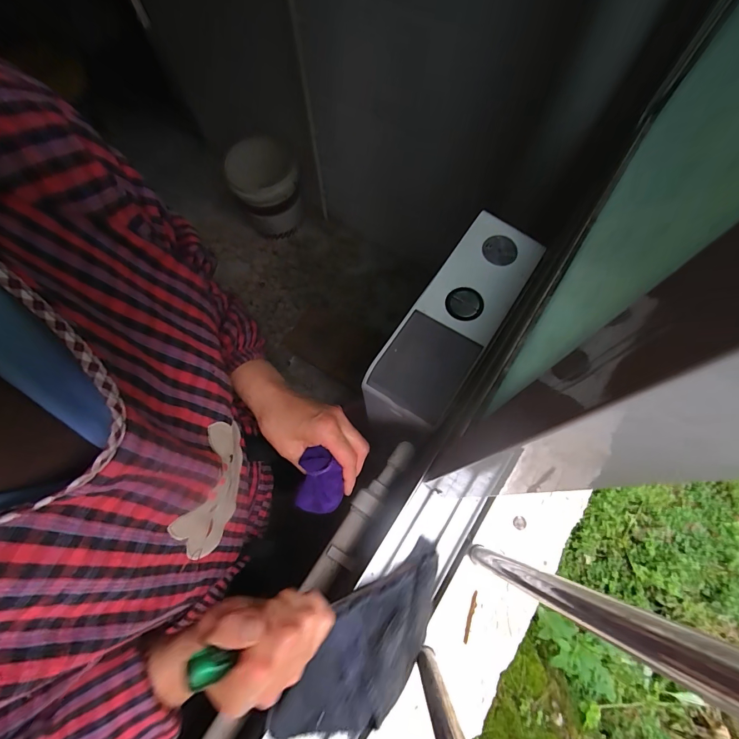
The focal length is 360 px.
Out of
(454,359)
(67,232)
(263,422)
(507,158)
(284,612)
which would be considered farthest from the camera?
(507,158)

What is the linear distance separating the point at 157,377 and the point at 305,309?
1.395 m

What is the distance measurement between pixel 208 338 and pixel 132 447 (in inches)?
4.93

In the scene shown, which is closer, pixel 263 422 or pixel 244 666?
pixel 244 666

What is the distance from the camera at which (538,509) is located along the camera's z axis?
1.346 ft

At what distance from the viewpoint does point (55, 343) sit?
0.575ft

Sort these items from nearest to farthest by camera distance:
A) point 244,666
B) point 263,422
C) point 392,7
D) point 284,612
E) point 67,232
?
point 67,232
point 244,666
point 284,612
point 263,422
point 392,7

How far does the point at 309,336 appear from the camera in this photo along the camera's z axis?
1576 millimetres

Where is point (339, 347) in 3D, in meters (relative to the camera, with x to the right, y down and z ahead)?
(-0.127, -0.094, 1.552)

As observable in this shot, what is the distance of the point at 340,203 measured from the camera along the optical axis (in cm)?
154.4

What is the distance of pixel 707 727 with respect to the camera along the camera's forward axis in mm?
1705

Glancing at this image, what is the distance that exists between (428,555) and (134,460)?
0.994 ft

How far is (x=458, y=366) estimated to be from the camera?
50.3cm

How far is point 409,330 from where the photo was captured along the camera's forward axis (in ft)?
1.720

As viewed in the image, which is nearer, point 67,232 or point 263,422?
point 67,232

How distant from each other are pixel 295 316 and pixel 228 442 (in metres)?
1.336

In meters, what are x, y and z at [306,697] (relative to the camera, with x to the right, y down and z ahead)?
(-0.056, 0.297, 0.322)

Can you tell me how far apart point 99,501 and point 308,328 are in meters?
1.414

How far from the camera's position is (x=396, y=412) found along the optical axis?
529 mm

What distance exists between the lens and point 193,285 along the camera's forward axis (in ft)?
0.907

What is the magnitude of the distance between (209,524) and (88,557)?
11.1 cm

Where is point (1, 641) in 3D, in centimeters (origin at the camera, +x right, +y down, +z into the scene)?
(-17.3, 12.8, 16.8)
